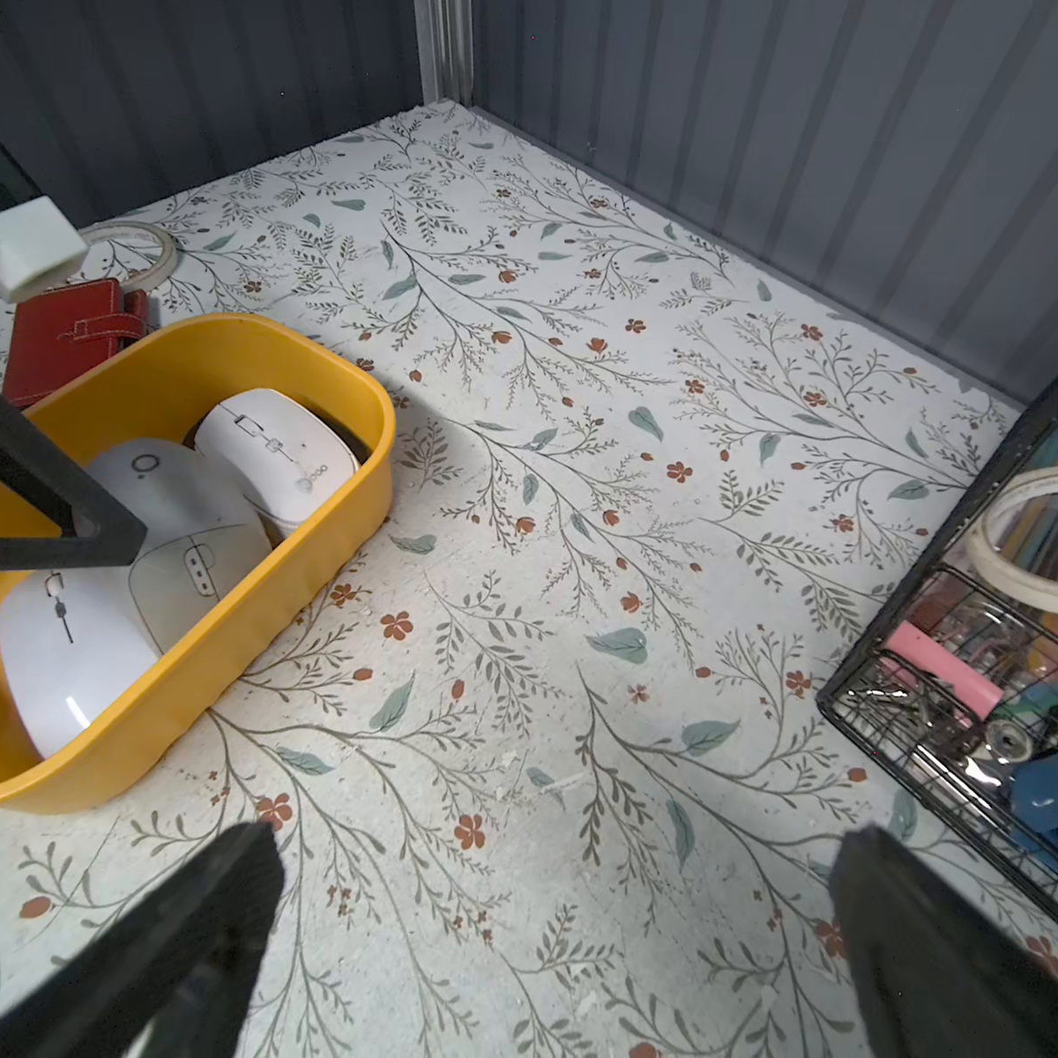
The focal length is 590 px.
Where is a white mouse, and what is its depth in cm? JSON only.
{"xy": [263, 438], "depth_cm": 31.0}
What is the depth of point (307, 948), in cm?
23.8
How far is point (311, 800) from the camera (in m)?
0.268
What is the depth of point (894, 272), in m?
0.497
